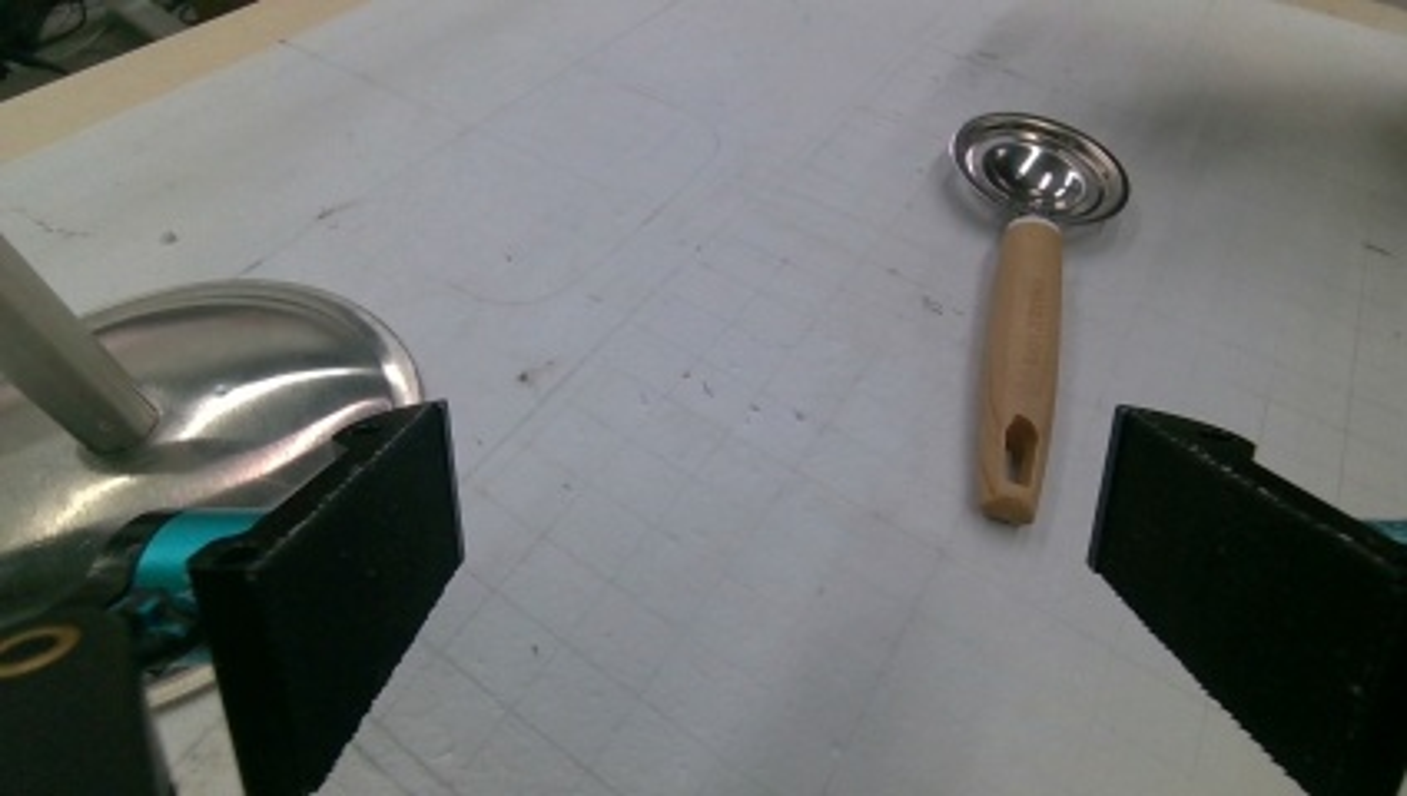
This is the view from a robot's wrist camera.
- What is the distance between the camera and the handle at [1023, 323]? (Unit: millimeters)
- 235 millimeters.
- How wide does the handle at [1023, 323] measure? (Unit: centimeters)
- 2.2 centimeters.
